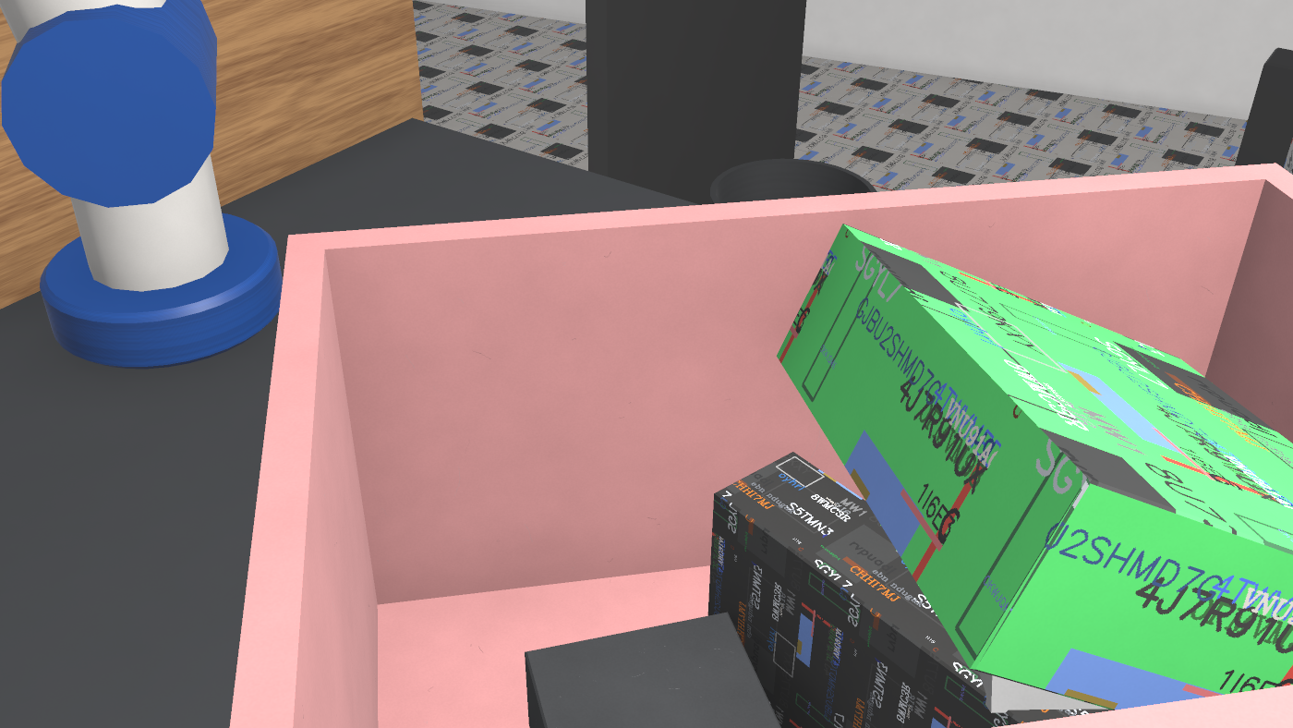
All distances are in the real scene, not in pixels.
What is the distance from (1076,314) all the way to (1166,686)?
0.216 m

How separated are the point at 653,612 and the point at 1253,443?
23.7cm

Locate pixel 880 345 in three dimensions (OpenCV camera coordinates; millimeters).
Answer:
(75, -6, 405)

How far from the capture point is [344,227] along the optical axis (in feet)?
2.665

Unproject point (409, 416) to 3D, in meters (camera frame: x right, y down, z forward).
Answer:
(-0.089, 0.020, 0.477)

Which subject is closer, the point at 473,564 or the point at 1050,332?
the point at 1050,332

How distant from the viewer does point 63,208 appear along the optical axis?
738 mm

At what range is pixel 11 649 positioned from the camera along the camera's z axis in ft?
1.663

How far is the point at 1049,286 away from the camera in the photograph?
497 mm

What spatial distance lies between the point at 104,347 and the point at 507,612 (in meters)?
0.290

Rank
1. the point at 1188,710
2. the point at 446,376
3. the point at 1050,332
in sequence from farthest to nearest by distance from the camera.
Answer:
the point at 446,376
the point at 1050,332
the point at 1188,710

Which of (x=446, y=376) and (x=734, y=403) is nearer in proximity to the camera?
(x=446, y=376)

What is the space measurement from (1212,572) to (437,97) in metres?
3.258

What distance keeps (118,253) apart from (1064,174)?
8.916 feet

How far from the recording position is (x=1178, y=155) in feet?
10.250

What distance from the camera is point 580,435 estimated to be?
1.628 ft

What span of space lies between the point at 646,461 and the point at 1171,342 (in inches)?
8.80

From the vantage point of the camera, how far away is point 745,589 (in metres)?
0.454

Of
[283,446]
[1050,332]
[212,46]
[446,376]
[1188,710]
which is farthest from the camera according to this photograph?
[212,46]

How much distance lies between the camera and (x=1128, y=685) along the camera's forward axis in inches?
12.54

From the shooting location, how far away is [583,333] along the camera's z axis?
470 mm

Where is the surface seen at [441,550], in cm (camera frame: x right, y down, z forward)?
(-8.4, 7.6, 51.5)
